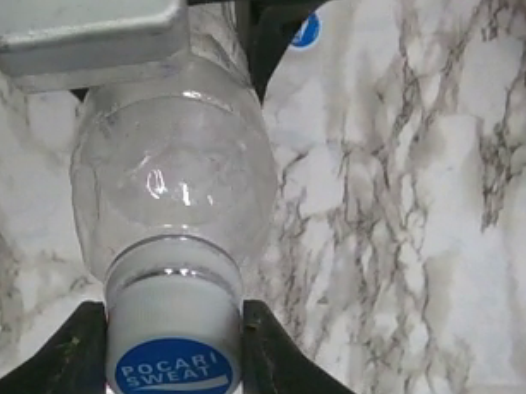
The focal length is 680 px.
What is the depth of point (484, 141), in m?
0.436
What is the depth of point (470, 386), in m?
0.453
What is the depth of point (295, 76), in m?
0.408
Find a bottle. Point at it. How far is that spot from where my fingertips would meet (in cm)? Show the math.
Where the fingertips would meet: pixel (175, 318), depth ≈ 14.9 cm
Bottle: pixel (173, 165), depth ≈ 16.2 cm
Forward = object depth - fingertip depth = 16.2 - 14.9 = 1.3 cm
Right of the fingertips ≈ -0.1 cm
Down from the fingertips ≈ -3.5 cm
Distance = √(forward² + right² + down²) = √(1.3² + (-0.1)² + (-3.5)²) = 3.7 cm
